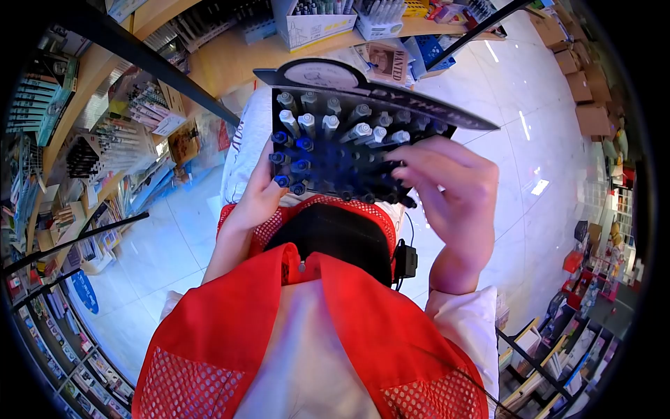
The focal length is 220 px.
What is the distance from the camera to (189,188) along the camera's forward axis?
89.9 cm

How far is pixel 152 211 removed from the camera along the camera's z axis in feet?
3.011

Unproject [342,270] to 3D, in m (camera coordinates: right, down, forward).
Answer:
(0.024, 0.072, 0.249)

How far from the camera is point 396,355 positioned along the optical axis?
158mm

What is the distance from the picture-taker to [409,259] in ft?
1.538

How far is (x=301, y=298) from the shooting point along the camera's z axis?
0.738ft

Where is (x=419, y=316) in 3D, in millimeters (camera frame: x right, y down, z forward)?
(120, 132, 223)

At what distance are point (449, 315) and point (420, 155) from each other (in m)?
0.215

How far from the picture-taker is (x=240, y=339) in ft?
0.510

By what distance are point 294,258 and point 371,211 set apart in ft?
0.713

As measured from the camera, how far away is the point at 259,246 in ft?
1.192

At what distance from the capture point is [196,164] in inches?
33.20

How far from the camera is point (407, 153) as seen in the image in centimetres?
14.2

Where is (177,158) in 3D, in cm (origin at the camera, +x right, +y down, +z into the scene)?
(-67.4, -23.8, 81.5)
